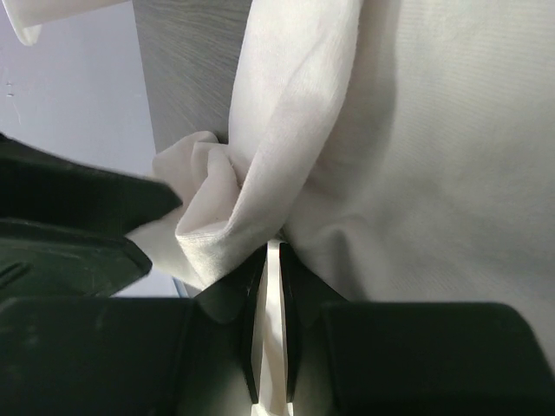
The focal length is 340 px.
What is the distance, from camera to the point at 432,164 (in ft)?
0.235

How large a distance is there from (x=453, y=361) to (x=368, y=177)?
0.063 metres

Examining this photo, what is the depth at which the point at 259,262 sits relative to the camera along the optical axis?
4.61 inches

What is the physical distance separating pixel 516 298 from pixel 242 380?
0.190 ft

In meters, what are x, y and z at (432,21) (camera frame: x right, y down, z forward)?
(0.029, -0.036, 0.064)

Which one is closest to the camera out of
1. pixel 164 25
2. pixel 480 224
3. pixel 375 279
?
pixel 480 224

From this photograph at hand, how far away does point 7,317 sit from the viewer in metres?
0.034

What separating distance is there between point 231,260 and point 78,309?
76 millimetres

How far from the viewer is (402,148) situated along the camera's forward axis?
77 millimetres

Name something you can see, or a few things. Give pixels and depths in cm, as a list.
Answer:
- cream t-shirt (416,156): 7.4 cm

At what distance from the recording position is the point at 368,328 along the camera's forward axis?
1.31 inches

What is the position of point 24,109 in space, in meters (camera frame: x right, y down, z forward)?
(-0.358, -0.138, 0.474)

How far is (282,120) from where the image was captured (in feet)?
0.297

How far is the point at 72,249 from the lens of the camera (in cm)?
10.3

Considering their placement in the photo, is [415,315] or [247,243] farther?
[247,243]

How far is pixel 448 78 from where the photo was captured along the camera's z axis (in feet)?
0.212

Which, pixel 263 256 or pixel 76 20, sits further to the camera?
pixel 76 20
